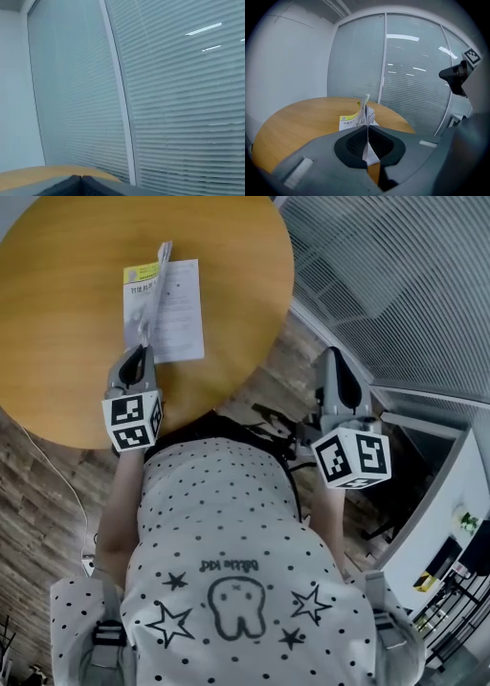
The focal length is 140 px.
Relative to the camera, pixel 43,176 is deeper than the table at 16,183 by 106 mm.
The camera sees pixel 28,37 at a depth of 1417 mm.
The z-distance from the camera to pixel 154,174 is 616 mm.
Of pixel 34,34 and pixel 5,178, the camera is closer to pixel 5,178.
